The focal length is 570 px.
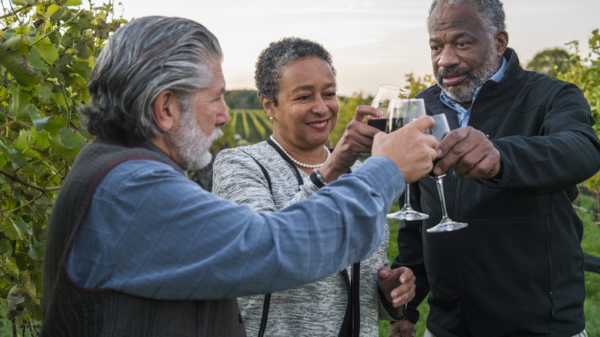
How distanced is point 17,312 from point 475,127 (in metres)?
2.50

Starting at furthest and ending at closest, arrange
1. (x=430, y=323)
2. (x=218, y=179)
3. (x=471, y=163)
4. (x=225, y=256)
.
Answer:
(x=430, y=323)
(x=218, y=179)
(x=471, y=163)
(x=225, y=256)

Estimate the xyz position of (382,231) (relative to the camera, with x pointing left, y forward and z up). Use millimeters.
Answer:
(-265, 1813, -201)

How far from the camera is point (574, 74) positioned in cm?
1242

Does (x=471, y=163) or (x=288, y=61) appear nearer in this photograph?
(x=471, y=163)

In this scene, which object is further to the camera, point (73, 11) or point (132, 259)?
point (73, 11)

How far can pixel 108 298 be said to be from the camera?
5.25ft

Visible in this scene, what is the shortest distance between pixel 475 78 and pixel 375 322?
1.42 meters

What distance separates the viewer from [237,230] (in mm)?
1600

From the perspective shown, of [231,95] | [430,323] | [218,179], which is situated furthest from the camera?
[231,95]

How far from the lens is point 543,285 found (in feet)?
9.18

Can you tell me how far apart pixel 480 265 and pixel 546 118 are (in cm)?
80

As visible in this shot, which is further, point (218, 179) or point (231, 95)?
point (231, 95)

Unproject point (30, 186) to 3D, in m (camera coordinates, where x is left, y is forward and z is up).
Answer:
(1.16, 2.43, -0.08)

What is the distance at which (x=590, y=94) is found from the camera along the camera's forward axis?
35.1 feet

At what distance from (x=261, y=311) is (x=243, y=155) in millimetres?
738

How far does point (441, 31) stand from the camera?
10.2 ft

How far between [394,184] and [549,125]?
48.6 inches

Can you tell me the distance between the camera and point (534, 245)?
110 inches

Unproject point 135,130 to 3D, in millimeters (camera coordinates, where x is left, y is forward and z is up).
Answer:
(511, 1759, 119)

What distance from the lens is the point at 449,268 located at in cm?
298

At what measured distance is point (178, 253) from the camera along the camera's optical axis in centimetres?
157

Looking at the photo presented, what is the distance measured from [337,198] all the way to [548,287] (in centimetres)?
164
